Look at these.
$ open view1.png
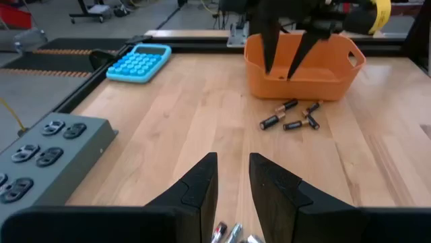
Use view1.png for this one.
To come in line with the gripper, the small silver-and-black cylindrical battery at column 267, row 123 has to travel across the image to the left.
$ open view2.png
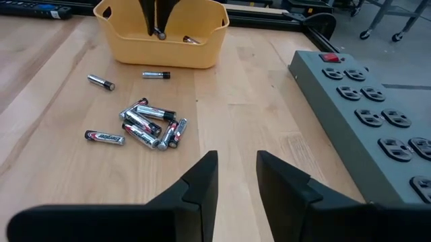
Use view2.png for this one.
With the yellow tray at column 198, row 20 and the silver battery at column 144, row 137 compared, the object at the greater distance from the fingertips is the yellow tray.
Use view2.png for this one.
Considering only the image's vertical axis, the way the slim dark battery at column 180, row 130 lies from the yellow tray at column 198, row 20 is down.
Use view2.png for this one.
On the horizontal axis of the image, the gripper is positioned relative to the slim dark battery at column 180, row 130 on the right.
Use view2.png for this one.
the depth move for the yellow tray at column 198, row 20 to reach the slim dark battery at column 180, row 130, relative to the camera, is closer
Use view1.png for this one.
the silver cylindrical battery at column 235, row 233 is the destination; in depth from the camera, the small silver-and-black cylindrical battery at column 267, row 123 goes closer
